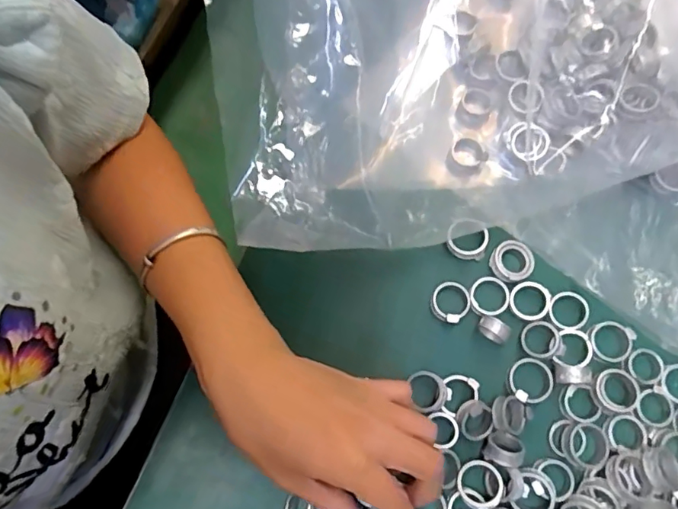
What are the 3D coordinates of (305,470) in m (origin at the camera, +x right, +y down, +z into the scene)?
(-0.017, 0.108, 0.260)

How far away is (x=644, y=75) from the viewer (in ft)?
1.23

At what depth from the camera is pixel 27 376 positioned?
0.740 ft

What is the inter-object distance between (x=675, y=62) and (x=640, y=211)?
12.3cm

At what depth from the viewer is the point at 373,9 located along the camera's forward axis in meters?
0.40

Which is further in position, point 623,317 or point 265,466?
point 623,317

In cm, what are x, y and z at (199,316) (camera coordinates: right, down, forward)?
(-7.9, 3.5, 29.6)

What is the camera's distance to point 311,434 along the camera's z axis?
10.19 inches

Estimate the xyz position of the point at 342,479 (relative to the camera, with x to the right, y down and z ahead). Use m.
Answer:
(0.002, 0.110, 0.255)

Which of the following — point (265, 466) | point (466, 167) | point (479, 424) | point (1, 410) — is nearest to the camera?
point (1, 410)

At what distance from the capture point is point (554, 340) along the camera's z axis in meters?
0.34

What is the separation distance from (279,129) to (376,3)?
0.13 meters

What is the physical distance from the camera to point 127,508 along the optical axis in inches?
12.90

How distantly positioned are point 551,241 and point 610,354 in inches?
3.26

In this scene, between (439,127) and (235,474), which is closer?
(235,474)

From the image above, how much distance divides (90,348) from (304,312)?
0.466ft

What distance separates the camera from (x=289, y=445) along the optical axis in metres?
0.26

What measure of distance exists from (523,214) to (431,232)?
71 millimetres

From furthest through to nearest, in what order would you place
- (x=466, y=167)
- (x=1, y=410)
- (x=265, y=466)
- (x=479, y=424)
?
(x=466, y=167) → (x=479, y=424) → (x=265, y=466) → (x=1, y=410)

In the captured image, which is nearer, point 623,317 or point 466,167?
point 623,317

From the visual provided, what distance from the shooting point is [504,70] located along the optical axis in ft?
1.28

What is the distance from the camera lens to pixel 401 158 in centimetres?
38.2

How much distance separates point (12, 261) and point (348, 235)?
0.19m
